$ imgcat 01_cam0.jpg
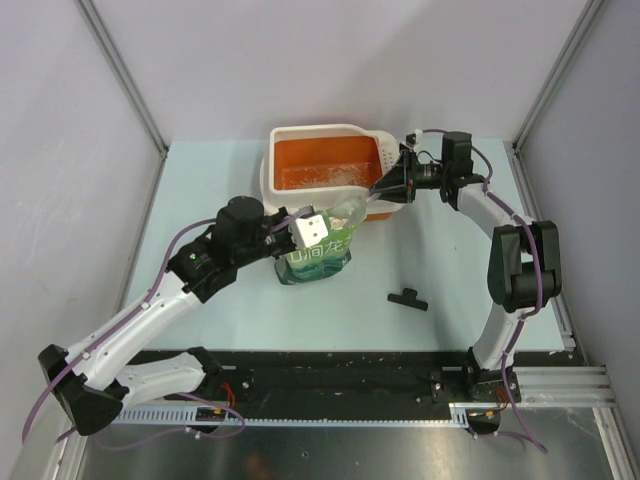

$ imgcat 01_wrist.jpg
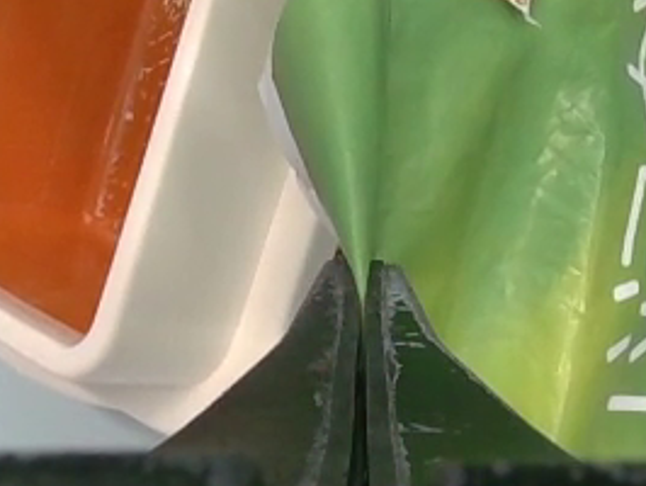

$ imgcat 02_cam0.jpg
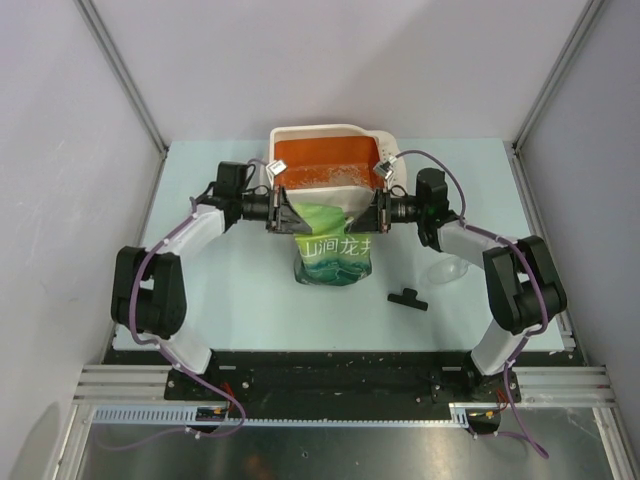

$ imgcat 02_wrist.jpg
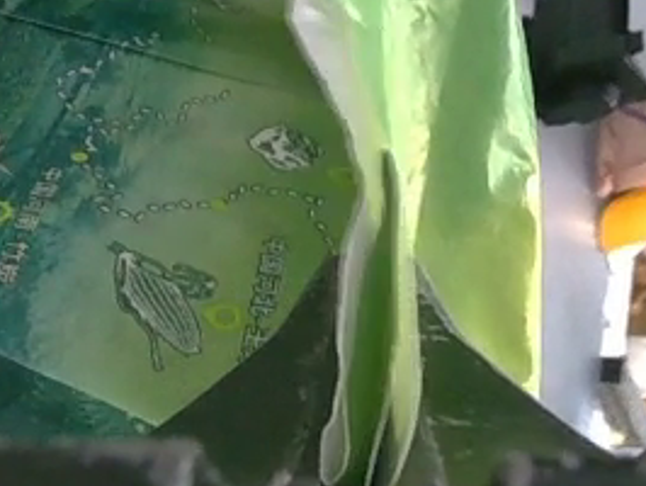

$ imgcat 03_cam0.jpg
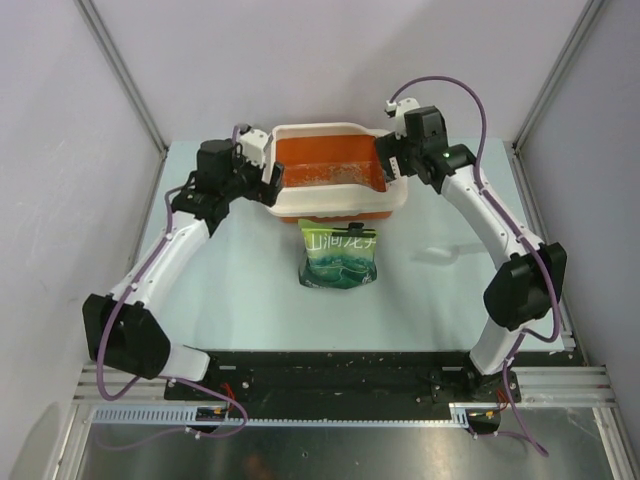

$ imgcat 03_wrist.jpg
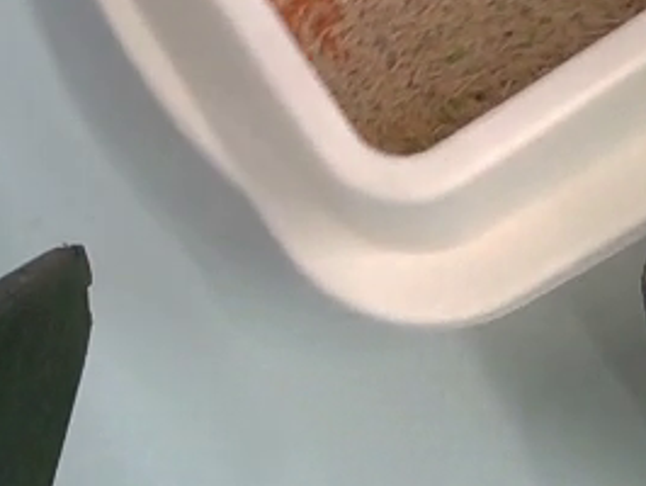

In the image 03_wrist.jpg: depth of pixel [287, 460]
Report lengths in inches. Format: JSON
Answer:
{"result_in": 15.3}
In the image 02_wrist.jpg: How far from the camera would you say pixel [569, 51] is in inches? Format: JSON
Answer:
{"result_in": 22.1}
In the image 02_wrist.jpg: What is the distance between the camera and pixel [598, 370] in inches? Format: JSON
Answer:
{"result_in": 41.4}
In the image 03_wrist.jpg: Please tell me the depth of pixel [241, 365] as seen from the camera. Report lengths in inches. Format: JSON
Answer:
{"result_in": 15.6}
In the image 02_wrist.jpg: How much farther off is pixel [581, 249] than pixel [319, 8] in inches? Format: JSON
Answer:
{"result_in": 35.0}
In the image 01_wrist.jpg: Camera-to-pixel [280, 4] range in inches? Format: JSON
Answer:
{"result_in": 13.8}
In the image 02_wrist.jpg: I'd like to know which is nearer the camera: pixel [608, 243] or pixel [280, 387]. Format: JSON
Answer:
{"result": "pixel [280, 387]"}
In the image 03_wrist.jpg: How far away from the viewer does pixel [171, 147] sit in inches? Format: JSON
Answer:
{"result_in": 16.4}
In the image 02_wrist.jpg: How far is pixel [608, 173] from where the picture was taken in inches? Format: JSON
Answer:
{"result_in": 42.9}
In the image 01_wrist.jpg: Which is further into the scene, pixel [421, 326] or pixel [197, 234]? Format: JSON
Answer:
{"result": "pixel [197, 234]"}
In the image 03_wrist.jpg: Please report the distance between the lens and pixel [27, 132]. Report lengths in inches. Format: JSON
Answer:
{"result_in": 16.8}
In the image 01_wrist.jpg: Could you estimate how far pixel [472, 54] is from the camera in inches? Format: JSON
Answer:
{"result_in": 6.6}
